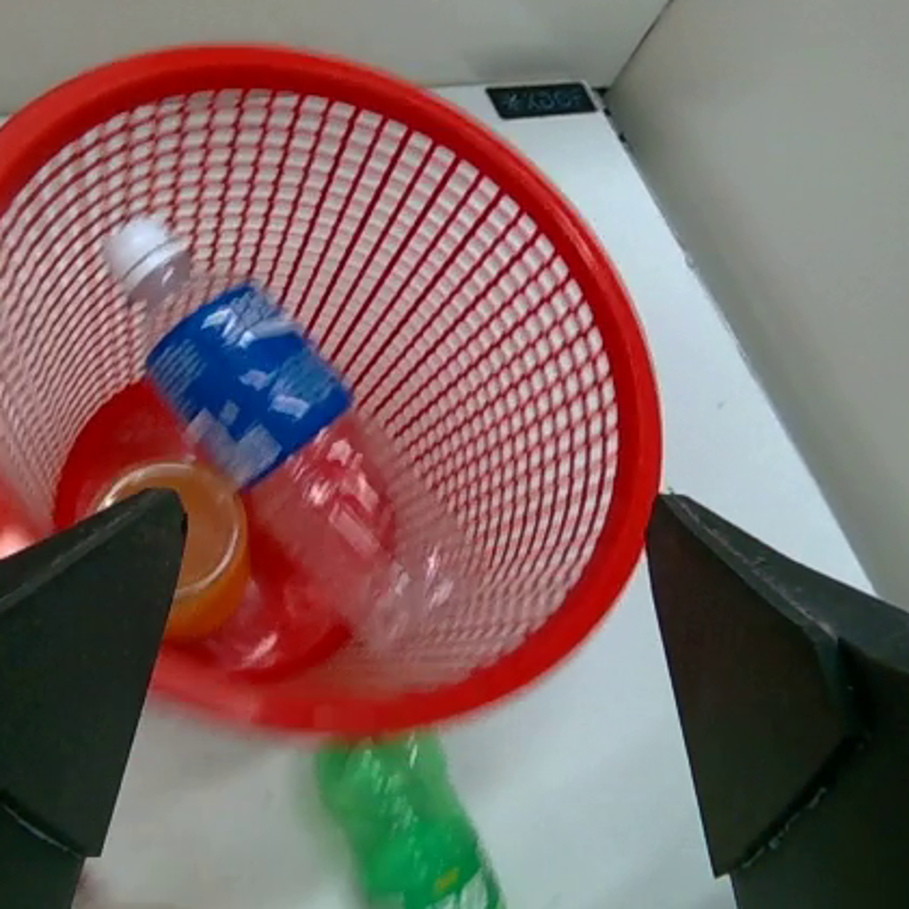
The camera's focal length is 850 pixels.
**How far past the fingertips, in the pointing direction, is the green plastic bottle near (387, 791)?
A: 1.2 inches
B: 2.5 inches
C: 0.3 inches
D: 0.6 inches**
A

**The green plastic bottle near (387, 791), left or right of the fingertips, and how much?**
0.8 inches to the left

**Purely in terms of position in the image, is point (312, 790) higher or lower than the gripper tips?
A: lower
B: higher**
A

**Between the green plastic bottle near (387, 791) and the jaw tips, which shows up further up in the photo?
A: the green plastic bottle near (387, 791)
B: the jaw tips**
B

